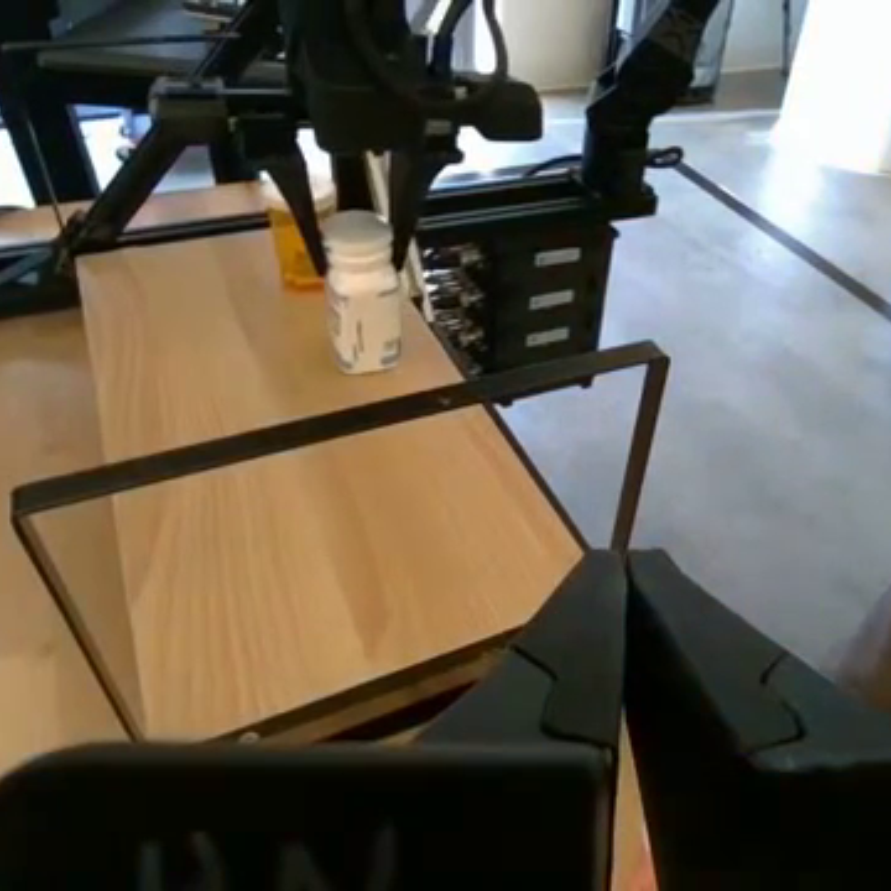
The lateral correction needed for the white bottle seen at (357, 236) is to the left.
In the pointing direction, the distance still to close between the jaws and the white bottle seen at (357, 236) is 34.6 cm.
